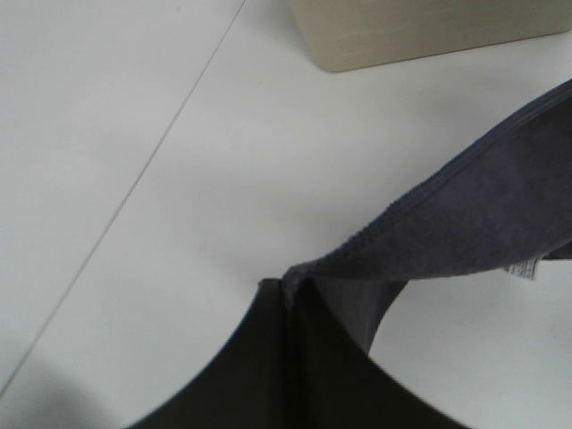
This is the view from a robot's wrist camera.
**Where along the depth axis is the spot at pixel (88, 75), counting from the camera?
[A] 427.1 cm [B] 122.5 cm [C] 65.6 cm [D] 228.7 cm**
[C] 65.6 cm

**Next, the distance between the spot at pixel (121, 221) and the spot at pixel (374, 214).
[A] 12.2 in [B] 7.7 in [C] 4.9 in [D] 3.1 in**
[A] 12.2 in

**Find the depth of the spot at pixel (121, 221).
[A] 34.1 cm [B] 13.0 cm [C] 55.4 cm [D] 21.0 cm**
[C] 55.4 cm

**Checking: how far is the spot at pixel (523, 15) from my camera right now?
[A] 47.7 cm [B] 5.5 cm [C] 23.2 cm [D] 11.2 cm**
[A] 47.7 cm

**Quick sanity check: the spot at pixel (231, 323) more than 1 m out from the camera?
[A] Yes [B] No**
[B] No

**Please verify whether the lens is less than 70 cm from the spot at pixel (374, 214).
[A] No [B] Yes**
[B] Yes

